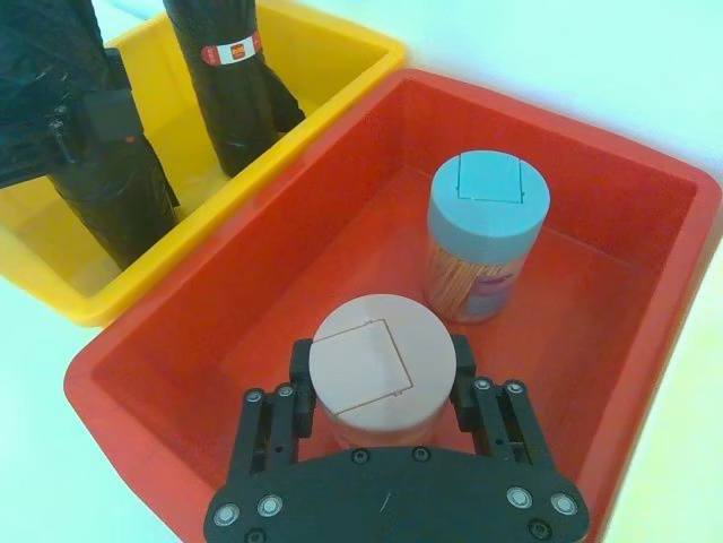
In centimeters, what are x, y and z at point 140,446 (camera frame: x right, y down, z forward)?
(-7.4, 5.8, 14.6)

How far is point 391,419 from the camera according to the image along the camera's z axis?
142 millimetres

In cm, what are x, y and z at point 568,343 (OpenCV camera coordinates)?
(10.7, 3.7, 23.0)

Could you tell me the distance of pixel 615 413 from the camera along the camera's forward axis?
143 millimetres

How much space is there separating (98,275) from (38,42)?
0.494ft

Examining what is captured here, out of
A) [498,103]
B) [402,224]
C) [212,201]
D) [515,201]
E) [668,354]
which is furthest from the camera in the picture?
[402,224]

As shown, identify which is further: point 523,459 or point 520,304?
point 520,304

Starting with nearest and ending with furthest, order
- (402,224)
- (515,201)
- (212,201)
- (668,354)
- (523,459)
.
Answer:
(523,459) < (668,354) < (515,201) < (212,201) < (402,224)

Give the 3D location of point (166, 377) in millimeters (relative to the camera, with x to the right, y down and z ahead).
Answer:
(-89, 48, 201)

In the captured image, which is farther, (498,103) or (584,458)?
(498,103)

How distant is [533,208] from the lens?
0.178 metres

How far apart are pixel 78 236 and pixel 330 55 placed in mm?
204

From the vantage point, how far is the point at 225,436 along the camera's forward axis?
0.215 meters

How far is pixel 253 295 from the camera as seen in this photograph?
23.0cm

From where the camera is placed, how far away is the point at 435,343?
15.4 cm

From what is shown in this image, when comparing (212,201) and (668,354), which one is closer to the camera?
(668,354)

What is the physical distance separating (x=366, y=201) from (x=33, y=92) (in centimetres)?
17.7

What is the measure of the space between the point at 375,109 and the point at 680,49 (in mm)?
144

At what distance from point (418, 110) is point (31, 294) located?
0.717 ft

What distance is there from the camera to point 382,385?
14.7cm

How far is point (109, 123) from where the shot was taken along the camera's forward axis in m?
0.176

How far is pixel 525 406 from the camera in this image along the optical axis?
0.454 feet

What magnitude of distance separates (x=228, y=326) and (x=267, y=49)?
8.95 inches
